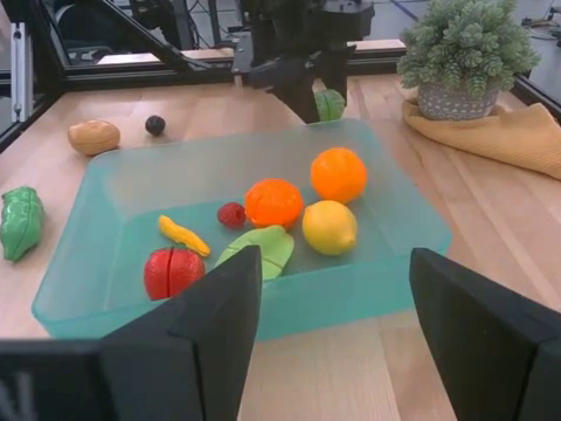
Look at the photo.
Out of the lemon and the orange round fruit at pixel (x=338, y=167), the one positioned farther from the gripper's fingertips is the orange round fruit.
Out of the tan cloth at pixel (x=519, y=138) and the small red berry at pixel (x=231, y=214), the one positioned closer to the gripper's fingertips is the small red berry.
